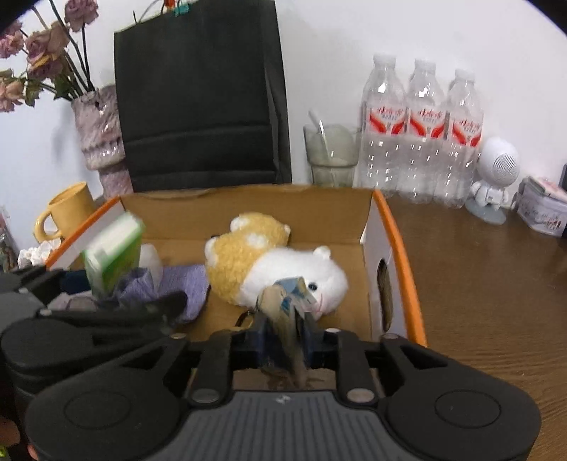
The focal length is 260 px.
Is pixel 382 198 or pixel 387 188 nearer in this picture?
pixel 382 198

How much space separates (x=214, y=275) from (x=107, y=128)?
37.1cm

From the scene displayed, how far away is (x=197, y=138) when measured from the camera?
0.329m

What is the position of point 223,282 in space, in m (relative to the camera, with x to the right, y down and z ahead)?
(-0.049, 0.022, 0.209)

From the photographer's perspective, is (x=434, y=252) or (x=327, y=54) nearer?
(x=434, y=252)

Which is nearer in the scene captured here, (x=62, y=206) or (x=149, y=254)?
(x=149, y=254)

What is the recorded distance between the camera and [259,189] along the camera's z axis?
275 millimetres

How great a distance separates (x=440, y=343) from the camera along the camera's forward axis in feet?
0.619

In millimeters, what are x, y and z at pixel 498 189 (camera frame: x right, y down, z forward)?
(353, -108, 318)

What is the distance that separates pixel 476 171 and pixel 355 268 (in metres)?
0.286

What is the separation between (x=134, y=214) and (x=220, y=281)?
0.210 meters

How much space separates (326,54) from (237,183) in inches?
9.82

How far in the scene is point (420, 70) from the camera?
0.272 metres

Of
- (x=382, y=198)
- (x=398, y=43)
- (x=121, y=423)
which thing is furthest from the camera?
(x=398, y=43)

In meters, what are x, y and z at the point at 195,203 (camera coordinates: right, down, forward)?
(-0.106, -0.062, 0.298)

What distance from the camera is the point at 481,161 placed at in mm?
309

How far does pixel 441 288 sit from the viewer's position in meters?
0.238

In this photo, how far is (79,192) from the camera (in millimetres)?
364

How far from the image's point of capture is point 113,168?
400 mm

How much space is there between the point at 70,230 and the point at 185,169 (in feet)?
0.869

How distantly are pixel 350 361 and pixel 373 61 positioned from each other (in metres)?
0.418

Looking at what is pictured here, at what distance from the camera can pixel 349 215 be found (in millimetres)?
278

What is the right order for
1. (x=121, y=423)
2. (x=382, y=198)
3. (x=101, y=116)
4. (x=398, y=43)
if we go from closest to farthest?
(x=121, y=423) < (x=382, y=198) < (x=398, y=43) < (x=101, y=116)
